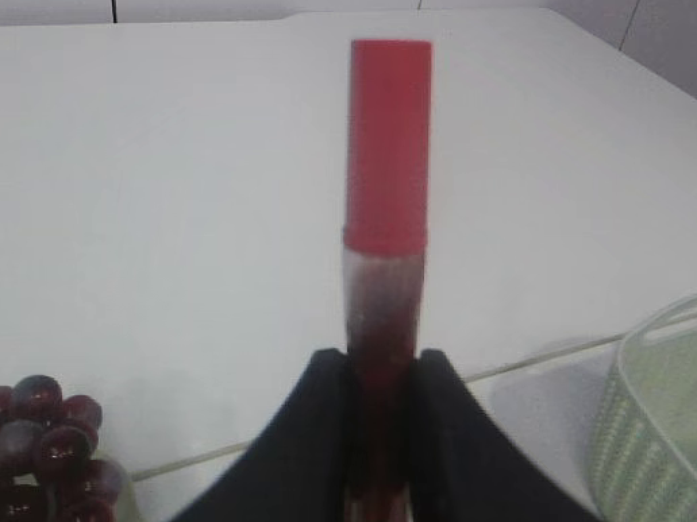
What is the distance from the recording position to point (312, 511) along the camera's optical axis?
7.3 centimetres

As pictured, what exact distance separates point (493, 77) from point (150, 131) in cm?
39.3

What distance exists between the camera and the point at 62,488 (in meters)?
0.234

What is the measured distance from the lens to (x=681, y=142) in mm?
681

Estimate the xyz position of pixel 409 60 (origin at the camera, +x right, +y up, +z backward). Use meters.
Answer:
(0.009, 0.028, -0.091)

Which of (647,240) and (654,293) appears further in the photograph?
(647,240)

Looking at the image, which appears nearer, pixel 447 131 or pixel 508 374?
pixel 508 374

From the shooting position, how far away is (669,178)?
24.48 inches

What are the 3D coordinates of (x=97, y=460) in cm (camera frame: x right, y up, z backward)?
(-8.8, -7.0, -24.4)

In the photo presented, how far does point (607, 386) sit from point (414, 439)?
237 mm

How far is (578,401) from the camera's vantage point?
0.403 metres

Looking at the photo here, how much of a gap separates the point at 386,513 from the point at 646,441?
0.704ft

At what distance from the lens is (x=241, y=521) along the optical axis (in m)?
0.071

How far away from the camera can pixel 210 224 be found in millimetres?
490

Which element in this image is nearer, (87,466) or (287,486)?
(287,486)

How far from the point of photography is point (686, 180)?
2.045 feet

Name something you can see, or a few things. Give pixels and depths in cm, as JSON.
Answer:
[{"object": "colored glue", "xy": [386, 192], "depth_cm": 9.5}]

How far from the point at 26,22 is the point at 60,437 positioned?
2.106 ft
